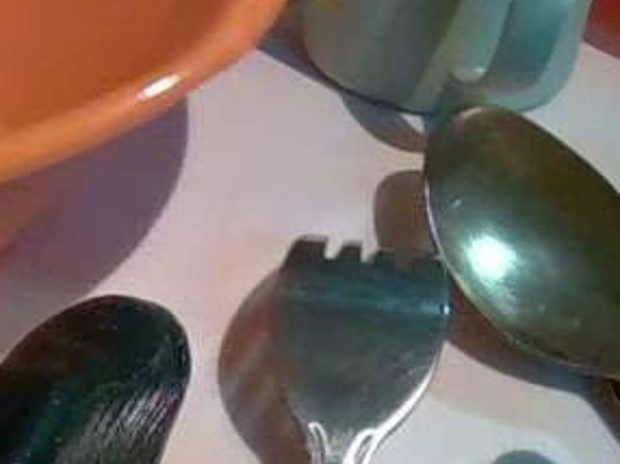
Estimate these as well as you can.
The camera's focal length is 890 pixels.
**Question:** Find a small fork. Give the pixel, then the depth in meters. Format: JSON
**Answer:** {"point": [343, 356], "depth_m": 0.131}

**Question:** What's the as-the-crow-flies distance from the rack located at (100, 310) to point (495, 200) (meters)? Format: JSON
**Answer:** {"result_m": null}

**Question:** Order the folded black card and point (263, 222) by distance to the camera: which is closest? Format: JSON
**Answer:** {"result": null}

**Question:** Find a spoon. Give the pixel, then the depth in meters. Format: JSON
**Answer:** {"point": [553, 246], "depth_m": 0.152}

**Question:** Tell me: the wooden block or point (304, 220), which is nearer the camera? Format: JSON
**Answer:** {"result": null}

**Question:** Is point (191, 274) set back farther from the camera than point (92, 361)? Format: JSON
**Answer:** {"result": true}

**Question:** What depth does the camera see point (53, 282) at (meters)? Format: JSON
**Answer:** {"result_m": 0.162}

